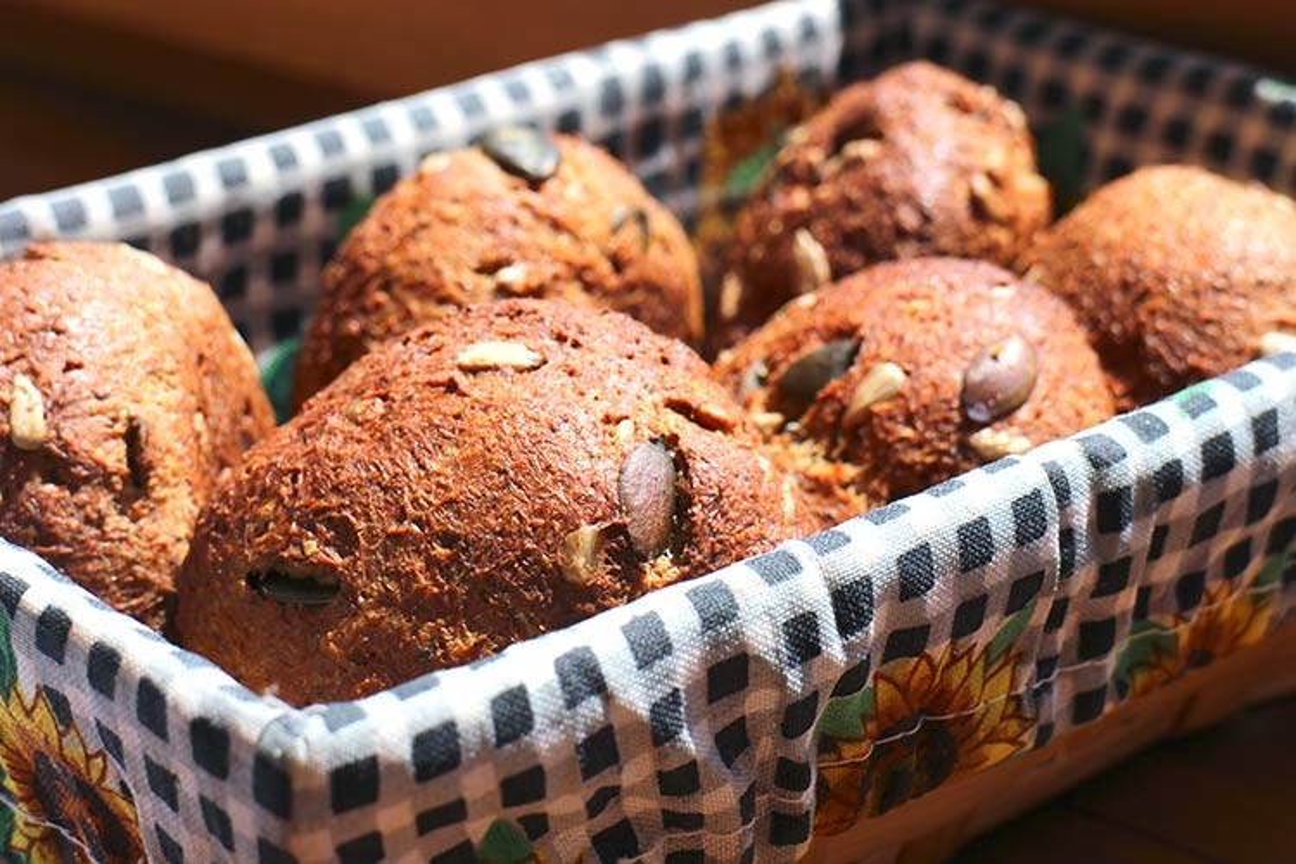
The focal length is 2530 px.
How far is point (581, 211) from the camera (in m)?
0.384
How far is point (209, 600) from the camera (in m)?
0.314
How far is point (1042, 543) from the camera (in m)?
0.306
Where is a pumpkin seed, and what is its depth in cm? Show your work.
Location: (648, 496)
Endpoints: (647, 441), (648, 557)
Span in pixels = sqrt((648 - 647)^2 + (557 - 441)^2) = 116 px
Real span ≈ 1.4 cm
Depth = focal length * real span / span in pixels = 2530 * 1.4 / 116 = 30.5 cm
